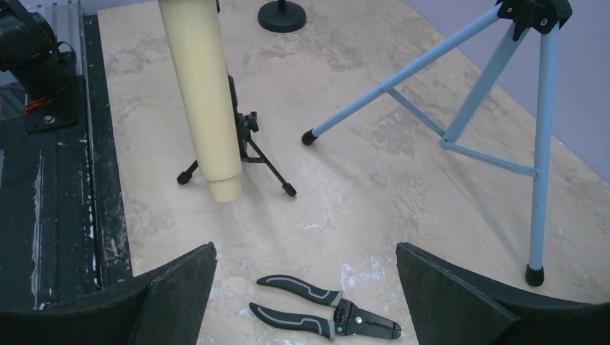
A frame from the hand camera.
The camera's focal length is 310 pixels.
how far ahead of the gripper tips is the tripod located at (543, 14) along its axis
[centimetres]
=> 22.3 cm
Along the approach direction, how far must the gripper still advance to reach the light-blue stand leg located at (549, 41), in centimetres?
=> 21.4 cm
How far sideways must you move the gripper to be aligned with the light-blue stand leg located at (549, 41), in centimetres?
=> 23.1 cm right
